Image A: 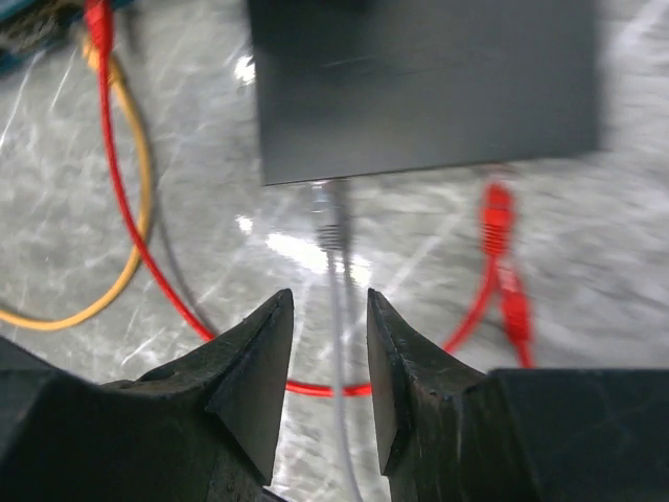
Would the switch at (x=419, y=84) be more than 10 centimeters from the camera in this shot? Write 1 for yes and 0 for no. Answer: 1
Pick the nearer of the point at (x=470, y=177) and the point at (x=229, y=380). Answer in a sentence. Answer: In the comparison between the point at (x=470, y=177) and the point at (x=229, y=380), the closer to the camera is the point at (x=229, y=380).
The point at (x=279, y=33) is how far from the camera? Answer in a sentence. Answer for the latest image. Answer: By my estimate, the point at (x=279, y=33) is 22.0 centimeters from the camera.
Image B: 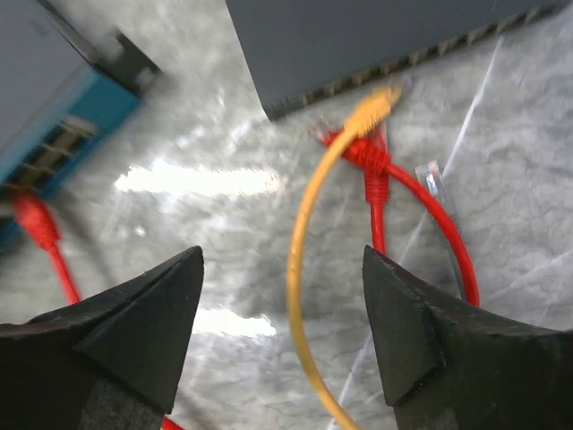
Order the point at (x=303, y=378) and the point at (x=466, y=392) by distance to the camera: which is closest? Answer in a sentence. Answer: Looking at the point at (x=303, y=378) and the point at (x=466, y=392), what sits nearer the lens is the point at (x=466, y=392).
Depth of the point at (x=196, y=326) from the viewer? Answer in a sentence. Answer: The point at (x=196, y=326) has a depth from the camera of 19.6 centimeters.
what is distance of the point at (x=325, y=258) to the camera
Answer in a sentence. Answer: The point at (x=325, y=258) appears at a camera distance of 19.0 centimeters.
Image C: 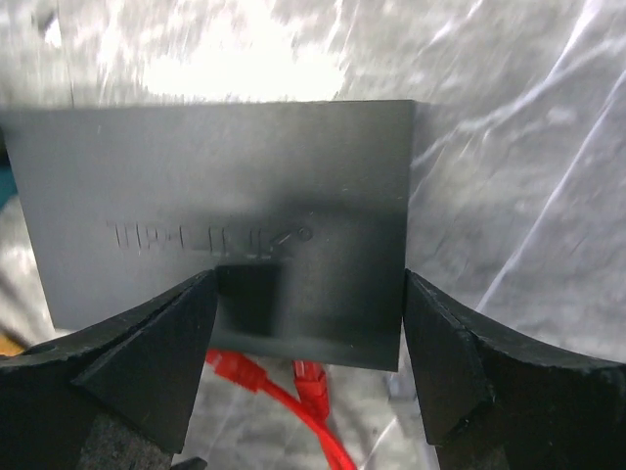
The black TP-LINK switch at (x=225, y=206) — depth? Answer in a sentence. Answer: The photo places the black TP-LINK switch at (x=225, y=206) at a depth of 14.3 centimeters.
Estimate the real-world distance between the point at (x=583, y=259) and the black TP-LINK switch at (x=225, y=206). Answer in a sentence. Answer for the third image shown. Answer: distance from the point at (x=583, y=259) to the black TP-LINK switch at (x=225, y=206) is roughly 13.6 centimeters
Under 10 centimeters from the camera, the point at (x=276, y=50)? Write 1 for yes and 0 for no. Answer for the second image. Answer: 0
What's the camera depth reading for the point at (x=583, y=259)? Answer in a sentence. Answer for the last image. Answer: The point at (x=583, y=259) appears at a camera distance of 14.4 centimeters.
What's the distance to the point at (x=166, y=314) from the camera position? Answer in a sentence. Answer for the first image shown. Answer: The photo places the point at (x=166, y=314) at a depth of 27.6 centimeters.
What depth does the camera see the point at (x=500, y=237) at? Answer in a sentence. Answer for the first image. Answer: The range from the camera to the point at (x=500, y=237) is 20.0 centimeters.
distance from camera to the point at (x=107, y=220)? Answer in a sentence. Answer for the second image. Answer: From where the picture was taken, the point at (x=107, y=220) is about 20.3 centimeters away.
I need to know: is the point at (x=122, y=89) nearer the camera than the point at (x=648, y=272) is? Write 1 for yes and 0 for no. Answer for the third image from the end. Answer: 0
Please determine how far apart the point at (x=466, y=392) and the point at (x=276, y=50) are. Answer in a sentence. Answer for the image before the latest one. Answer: The vector from the point at (x=466, y=392) to the point at (x=276, y=50) has a length of 15.9 centimeters.
